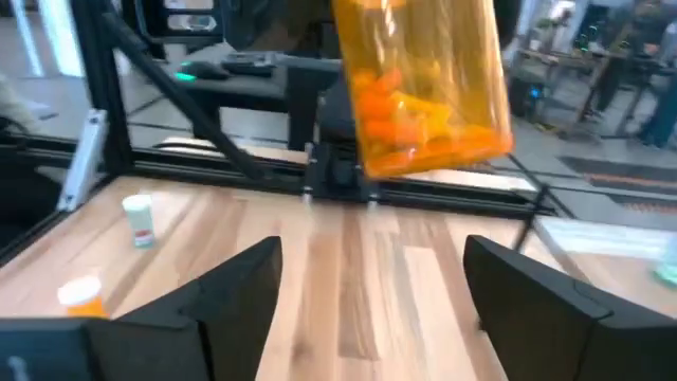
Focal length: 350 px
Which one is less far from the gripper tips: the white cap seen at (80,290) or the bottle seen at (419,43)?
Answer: the bottle
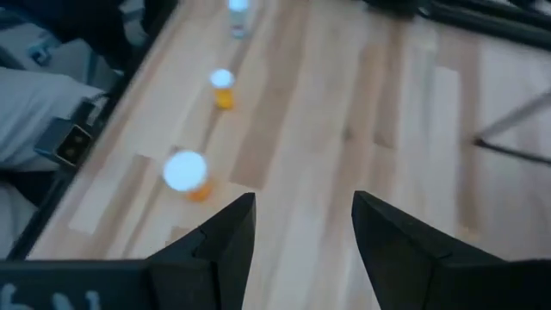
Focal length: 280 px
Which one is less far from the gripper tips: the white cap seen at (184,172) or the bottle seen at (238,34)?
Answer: the white cap
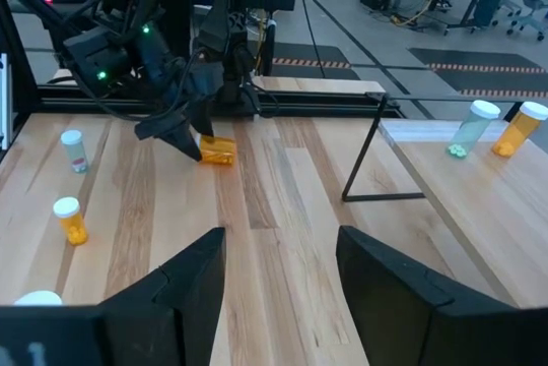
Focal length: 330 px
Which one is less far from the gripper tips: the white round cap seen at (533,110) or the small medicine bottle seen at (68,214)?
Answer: the small medicine bottle
